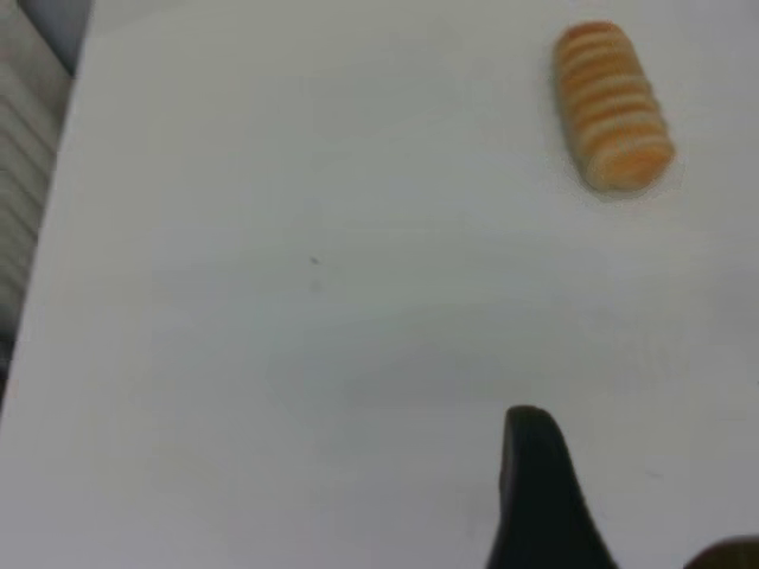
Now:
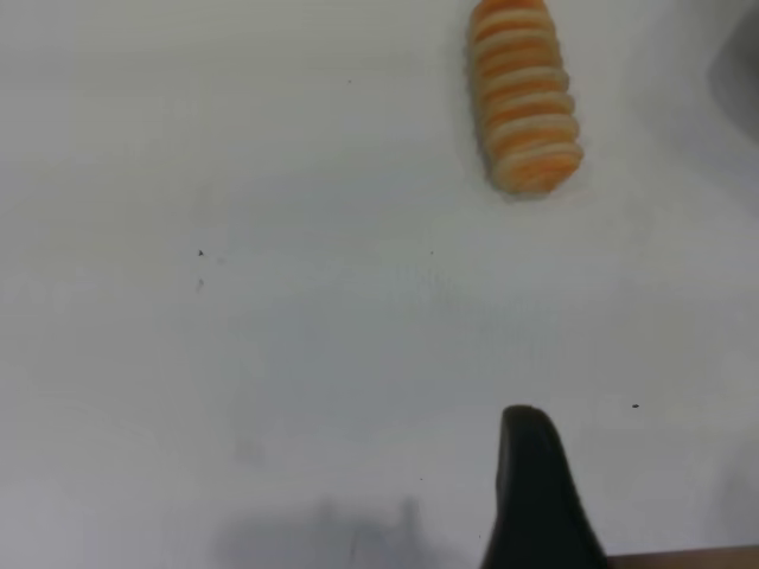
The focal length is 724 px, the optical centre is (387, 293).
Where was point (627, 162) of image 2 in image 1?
[720, 161]
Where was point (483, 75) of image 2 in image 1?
[570, 90]
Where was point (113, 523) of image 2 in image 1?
[235, 502]
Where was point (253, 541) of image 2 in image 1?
[369, 519]
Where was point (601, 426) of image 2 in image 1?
[724, 404]
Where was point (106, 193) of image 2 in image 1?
[232, 216]
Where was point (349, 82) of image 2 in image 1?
[445, 113]
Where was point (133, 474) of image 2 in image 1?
[254, 457]
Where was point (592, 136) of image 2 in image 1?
[681, 141]
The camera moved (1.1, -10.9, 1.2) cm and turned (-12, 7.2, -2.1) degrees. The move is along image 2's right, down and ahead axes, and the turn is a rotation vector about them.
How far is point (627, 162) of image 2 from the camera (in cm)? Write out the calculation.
Same point in image 1: (720, 161)
Lens distortion: small
Without the rotation = (720, 161) rotated by (12, -7.2, 2.1) degrees = (638, 18)
Disparity in y = 18 − 162 = -144 px
Pixels from centre = 18 − 293 = -275 px
Depth = (focal length × move down − pixels from centre × move ahead) ÷ disparity = (724 × (-10.9) − (-275) × 1.2) ÷ (-144) = (-7891.6 − (-330)) ÷ (-144) = -7561.6 ÷ (-144) = 52.5 cm
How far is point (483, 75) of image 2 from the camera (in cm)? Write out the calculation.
Same point in image 1: (570, 90)
Lens distortion: small
Without the rotation = (570, 90) rotated by (12, -7.2, 2.1) degrees = (497, -73)
Disparity in y = -73 − 75 = -148 px
Pixels from centre = -73 − 293 = -366 px
Depth = (focal length × move down − pixels from centre × move ahead) ÷ disparity = (724 × (-10.9) − (-366) × 1.2) ÷ (-148) = (-7891.6 − (-439.2)) ÷ (-148) = -7452.4 ÷ (-148) = 50.4 cm
